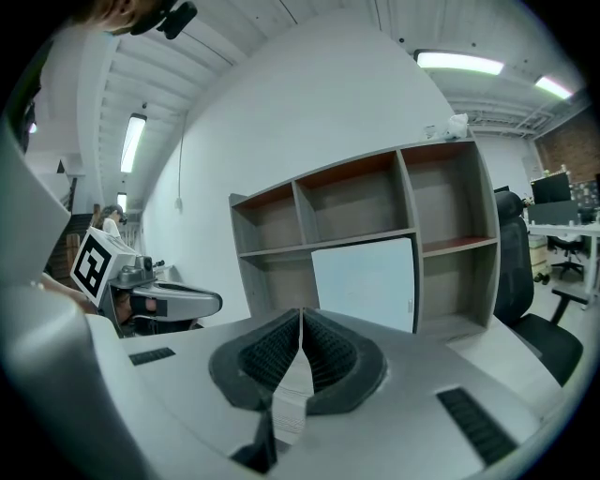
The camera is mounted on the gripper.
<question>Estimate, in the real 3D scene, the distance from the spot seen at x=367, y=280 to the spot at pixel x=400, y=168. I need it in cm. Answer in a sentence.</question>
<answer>The spot seen at x=367, y=280 and the spot at pixel x=400, y=168 sit about 30.3 centimeters from each other.</answer>
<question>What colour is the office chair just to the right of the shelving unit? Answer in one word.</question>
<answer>Black</answer>
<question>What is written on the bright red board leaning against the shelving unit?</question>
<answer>The board leaning against the shelving unit is not red but a pale whitish colour, and no writing can be seen on it.</answer>
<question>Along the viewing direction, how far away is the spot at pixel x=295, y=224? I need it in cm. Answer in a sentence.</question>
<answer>Looking through the camera, the spot at pixel x=295, y=224 is about 58.6 centimeters away.</answer>
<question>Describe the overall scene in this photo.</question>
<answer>A wide fisheye view shows an indoor workspace with a pale wall and ceiling lights, seen from behind a gripper with dark ribbed fingers. A shelving unit with mostly empty compartments stands ahead, with a pale panel leaning against it. On the left is another device carrying a black-and-white square marker, and on the right are office furniture and a brick wall in the background.</answer>
